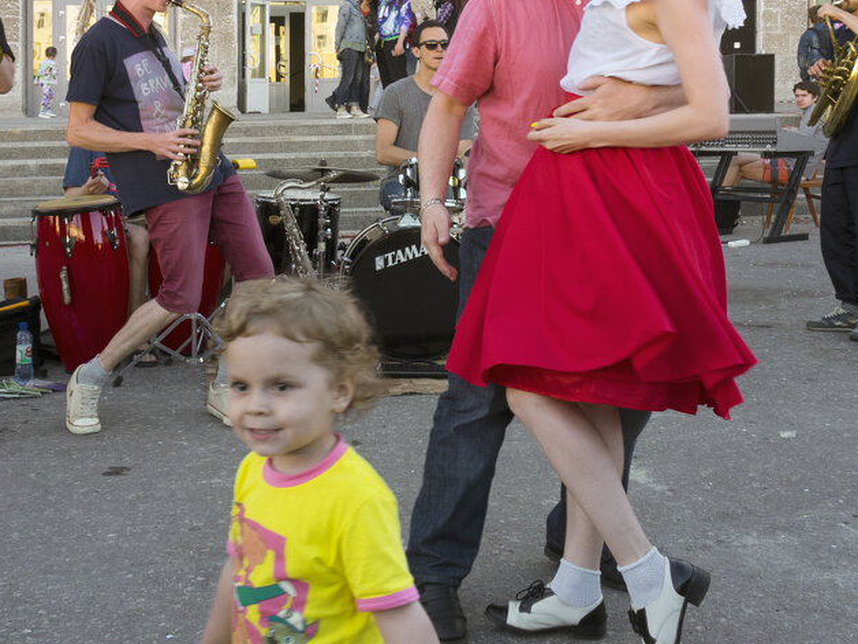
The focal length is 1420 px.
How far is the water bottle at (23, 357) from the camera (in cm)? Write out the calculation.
Endpoints: (25, 321), (23, 384)
Physical size ≈ 30.0 cm
Apparent size = √((25 − 23)² + (384 − 321)²) = 63 px
Distance from the camera = focal length × physical size ÷ apparent size = 1420 × 30.0 ÷ 63 = 676.2 cm
